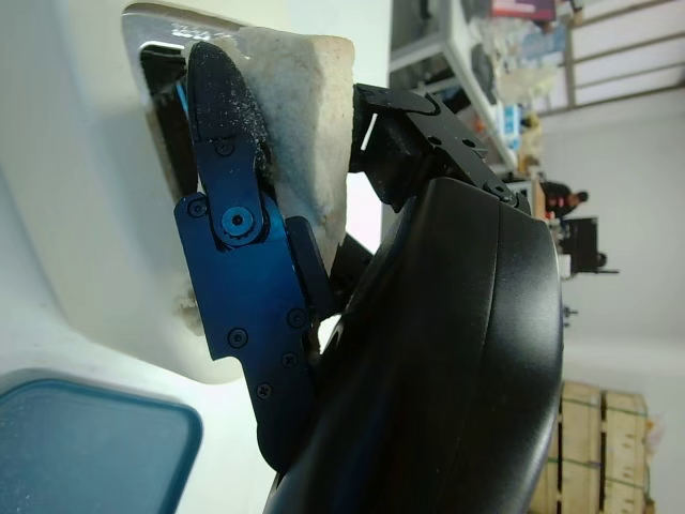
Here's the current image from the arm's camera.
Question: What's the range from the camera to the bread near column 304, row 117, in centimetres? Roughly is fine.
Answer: The camera is 8 centimetres from the bread near column 304, row 117.

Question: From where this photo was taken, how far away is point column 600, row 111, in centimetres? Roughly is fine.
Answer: 399 centimetres or so.

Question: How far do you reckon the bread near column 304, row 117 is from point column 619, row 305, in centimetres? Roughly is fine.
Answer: They're about 438 centimetres apart.

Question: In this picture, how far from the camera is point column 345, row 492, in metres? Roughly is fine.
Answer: Roughly 0.05 metres from the viewpoint.

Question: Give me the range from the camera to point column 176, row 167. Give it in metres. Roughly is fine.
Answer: About 0.14 metres from the camera.

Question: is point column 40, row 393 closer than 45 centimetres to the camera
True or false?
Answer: True

